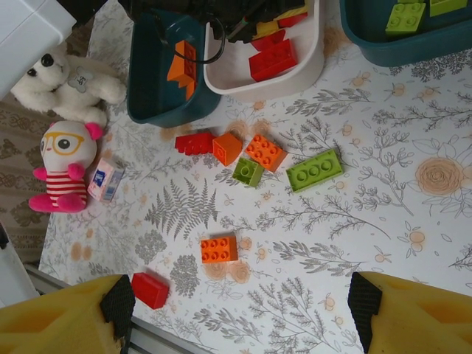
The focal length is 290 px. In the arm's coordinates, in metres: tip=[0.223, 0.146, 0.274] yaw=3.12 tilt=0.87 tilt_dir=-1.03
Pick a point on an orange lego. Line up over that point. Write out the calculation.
Orange lego: pixel (264, 151)
Where the gripper would land: (371, 262)
Error right in the image: about -0.109 m
Error up in the image: about 0.142 m
Image right, in the arm's axes = (cos(yaw), sin(yaw)) = (cos(3.12), sin(3.12)) = (-1.000, 0.022)
Image up, in the arm's axes = (-sin(yaw), cos(yaw)) = (-0.022, -1.000)
Move = error right * image right + error up * image up = -0.109 * (-1.000, 0.022) + 0.142 * (-0.022, -1.000) = (0.106, -0.144) m
Goal = tip + move = (0.223, 0.146) + (0.106, -0.144) = (0.329, 0.002) m
Length of the move = sqrt(0.106^2 + (-0.144)^2) = 0.179 m
Lined up before moving (within 0.02 m)? 0.179 >= 0.02, so no
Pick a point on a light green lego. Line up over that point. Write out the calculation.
Light green lego: pixel (321, 167)
Where the gripper would land: (371, 262)
Error right in the image: about -0.038 m
Error up in the image: about 0.110 m
Image right, in the arm's axes = (cos(yaw), sin(yaw)) = (cos(3.12), sin(3.12)) = (-1.000, 0.022)
Image up, in the arm's axes = (-sin(yaw), cos(yaw)) = (-0.022, -1.000)
Move = error right * image right + error up * image up = -0.038 * (-1.000, 0.022) + 0.110 * (-0.022, -1.000) = (0.036, -0.111) m
Goal = tip + move = (0.223, 0.146) + (0.036, -0.111) = (0.259, 0.035) m
Length of the move = sqrt(0.036^2 + (-0.111)^2) = 0.117 m
Lined up before moving (within 0.02 m)? 0.117 >= 0.02, so no
